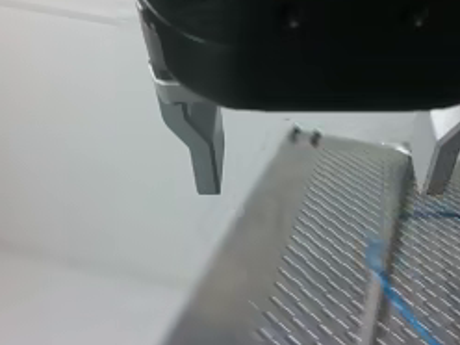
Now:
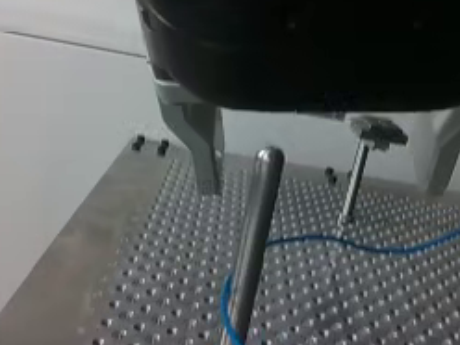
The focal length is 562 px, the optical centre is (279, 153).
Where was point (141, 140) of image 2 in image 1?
[296, 131]
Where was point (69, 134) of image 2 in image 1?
[230, 125]
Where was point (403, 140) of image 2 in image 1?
out of view
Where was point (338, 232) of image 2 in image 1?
out of view
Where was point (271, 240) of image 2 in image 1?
[409, 220]
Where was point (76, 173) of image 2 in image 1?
[236, 159]
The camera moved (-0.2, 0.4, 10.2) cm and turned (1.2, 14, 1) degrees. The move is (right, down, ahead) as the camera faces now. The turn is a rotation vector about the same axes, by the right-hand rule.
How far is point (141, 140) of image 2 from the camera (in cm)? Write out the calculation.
In image 1: (296, 131)
Lens distortion: small
With the camera's turn undone = (296, 131) rotated by (-1.2, -14, -1) degrees = (157, 143)
Parallax in x = 157 - 141 = 16 px
Pixels from centre = 157 - 279 = -122 px
Depth = (focal length * move right - pixels from centre * move ahead) / parallax = (562 * (-0.2) - (-122) * 10.2) / 16 = (-112.4 - (-1244.4)) / 16 = 1132 / 16 = 70.8 cm
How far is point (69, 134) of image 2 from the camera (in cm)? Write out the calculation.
In image 1: (230, 125)
Lens distortion: small
With the camera's turn undone = (230, 125) rotated by (-1.2, -14, -1) degrees = (85, 138)
Parallax in x = 85 - 69 = 16 px
Pixels from centre = 85 - 279 = -194 px
Depth = (focal length * move right - pixels from centre * move ahead) / parallax = (562 * (-0.2) - (-194) * 10.2) / 16 = (-112.4 - (-1978.8)) / 16 = 1866.4 / 16 = 116.7 cm
